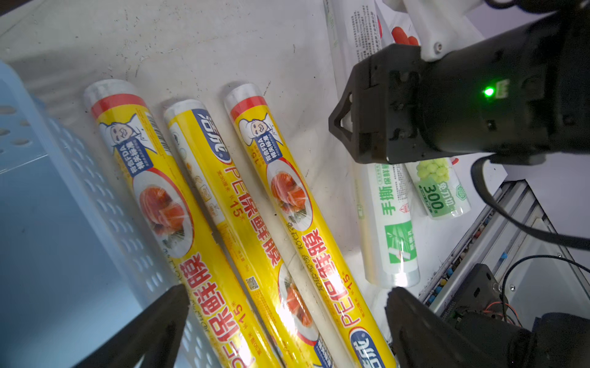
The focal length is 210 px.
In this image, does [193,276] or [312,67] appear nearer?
[193,276]

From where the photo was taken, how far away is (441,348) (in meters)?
0.067

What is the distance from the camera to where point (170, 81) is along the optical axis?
21.8cm

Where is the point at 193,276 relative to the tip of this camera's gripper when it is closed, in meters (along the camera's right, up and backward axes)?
(-0.075, -0.019, -0.064)

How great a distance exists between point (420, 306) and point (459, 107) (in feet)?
0.323

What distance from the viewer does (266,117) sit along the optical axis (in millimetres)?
202

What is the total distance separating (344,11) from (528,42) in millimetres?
175

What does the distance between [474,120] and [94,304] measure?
0.948ft

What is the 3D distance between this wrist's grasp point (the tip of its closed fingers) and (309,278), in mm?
143

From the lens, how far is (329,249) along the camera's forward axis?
0.650ft

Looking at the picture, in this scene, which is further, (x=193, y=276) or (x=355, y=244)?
(x=355, y=244)

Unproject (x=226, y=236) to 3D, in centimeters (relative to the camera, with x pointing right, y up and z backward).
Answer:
(-5.5, -4.4, -17.8)

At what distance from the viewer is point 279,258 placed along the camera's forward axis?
18.8cm

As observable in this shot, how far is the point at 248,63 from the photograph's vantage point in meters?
0.252

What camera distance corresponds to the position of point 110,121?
160 mm

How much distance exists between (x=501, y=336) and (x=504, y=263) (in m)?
0.166

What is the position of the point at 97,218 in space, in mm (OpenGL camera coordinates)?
(-105, -19, -112)

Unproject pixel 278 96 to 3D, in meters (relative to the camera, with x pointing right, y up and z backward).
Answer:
(-0.015, 0.099, -0.257)

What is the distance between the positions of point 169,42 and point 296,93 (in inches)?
5.89

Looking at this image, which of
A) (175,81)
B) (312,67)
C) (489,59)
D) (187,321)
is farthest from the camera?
(312,67)

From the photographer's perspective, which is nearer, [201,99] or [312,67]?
[201,99]

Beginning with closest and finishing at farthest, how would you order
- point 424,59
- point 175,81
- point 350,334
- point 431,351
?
point 431,351 < point 424,59 < point 350,334 < point 175,81

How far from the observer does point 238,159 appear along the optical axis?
226 millimetres

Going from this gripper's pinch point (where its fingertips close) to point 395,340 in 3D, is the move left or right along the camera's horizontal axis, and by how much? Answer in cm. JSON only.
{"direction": "right", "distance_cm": 4.7}

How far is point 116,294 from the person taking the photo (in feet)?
0.565

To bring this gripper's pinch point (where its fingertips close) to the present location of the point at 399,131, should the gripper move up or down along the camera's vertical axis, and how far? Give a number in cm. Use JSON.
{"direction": "up", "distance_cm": 8.1}

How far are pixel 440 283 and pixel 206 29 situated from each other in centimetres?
43.7
